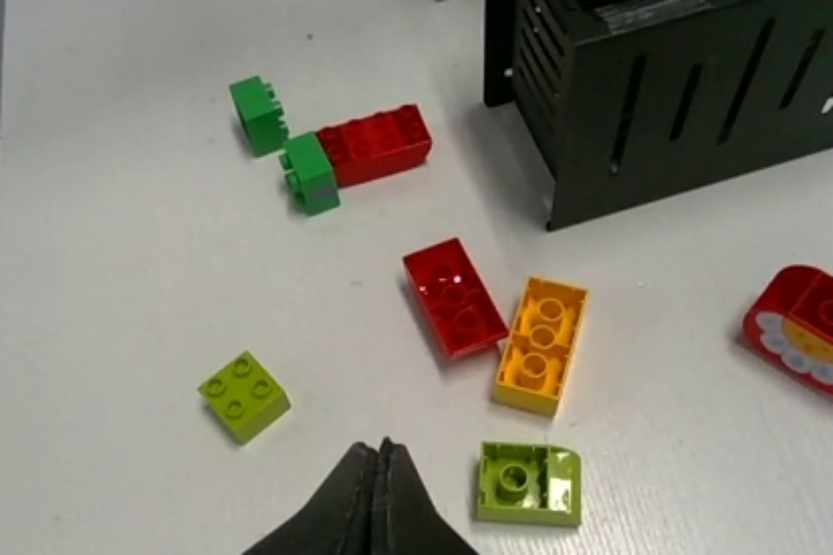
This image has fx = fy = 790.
| fingertip plane to the yellow-green brick at (x=243, y=394) | 154mm |
| the black bin at (x=690, y=31) distance along gripper axis | 248mm |
| sideways move to the yellow-green brick at (x=243, y=394) | Left by 77mm |
